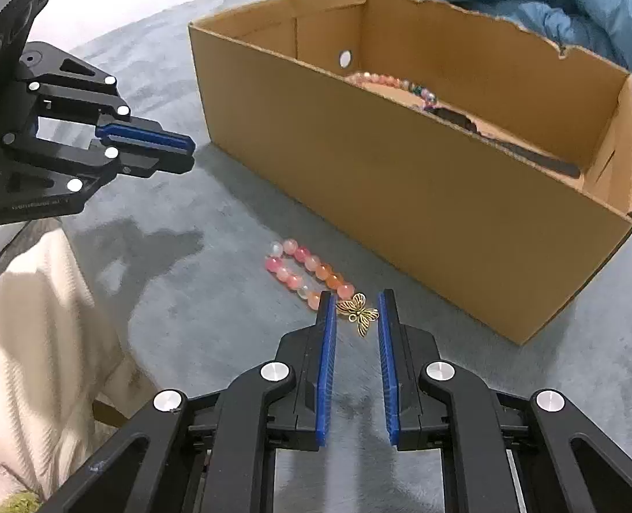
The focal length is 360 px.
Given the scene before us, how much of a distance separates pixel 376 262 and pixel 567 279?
11.1 centimetres

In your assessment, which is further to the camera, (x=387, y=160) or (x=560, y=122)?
(x=560, y=122)

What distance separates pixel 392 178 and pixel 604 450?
134mm

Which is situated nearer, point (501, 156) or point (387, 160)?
point (501, 156)

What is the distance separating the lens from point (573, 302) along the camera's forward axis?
0.593ft

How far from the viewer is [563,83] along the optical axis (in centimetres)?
22.2

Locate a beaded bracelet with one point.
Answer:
(386, 81)

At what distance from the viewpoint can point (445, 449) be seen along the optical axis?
0.207ft

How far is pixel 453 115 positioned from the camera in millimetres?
282

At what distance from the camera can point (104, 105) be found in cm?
17.4

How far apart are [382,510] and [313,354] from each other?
4.23 inches

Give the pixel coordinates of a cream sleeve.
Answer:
(7,329)

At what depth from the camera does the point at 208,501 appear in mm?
46

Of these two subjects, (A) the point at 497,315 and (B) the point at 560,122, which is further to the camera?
(B) the point at 560,122

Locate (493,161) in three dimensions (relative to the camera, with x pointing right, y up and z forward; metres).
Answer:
(0.061, 0.032, 0.107)

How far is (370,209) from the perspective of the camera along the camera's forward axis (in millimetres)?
181

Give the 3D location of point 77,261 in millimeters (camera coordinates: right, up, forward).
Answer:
(-172, -8, 213)

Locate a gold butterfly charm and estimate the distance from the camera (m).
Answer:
[360,313], 0.185 m

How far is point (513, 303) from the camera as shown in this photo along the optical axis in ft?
0.484

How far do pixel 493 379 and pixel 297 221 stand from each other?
150 mm
